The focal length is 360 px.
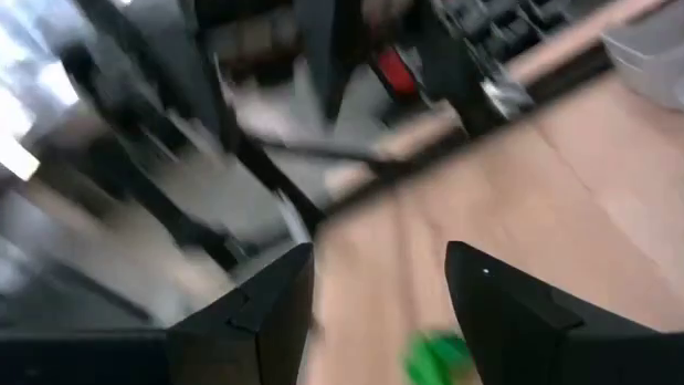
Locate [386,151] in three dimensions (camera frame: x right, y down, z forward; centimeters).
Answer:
(9.6, -8.9, 77.2)

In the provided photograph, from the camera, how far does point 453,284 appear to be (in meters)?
0.098

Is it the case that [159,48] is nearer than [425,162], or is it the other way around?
[159,48]

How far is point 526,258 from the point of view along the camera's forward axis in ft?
1.310

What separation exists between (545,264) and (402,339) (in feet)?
0.599

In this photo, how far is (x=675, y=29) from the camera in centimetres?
44.4

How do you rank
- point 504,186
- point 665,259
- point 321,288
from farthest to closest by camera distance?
point 321,288 → point 504,186 → point 665,259

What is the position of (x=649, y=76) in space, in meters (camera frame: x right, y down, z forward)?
(0.350, -0.132, 0.401)

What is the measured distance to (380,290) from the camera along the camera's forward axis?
509mm

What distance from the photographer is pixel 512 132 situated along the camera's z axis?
568mm

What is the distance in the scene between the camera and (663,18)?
1.452ft

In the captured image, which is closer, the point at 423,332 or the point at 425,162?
the point at 423,332

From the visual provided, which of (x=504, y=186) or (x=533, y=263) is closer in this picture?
(x=533, y=263)

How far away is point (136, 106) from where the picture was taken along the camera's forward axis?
0.196m

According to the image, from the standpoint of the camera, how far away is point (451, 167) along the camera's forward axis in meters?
0.601

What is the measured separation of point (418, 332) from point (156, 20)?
1.305ft

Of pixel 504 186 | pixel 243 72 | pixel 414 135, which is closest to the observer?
pixel 243 72

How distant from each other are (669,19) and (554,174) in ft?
0.773

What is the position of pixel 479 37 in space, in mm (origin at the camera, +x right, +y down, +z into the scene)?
(768, -869, 1985)

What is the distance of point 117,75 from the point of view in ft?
0.607

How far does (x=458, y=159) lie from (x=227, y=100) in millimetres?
523

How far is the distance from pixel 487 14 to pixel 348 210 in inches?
69.25

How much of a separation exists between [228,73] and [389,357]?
36.6 centimetres
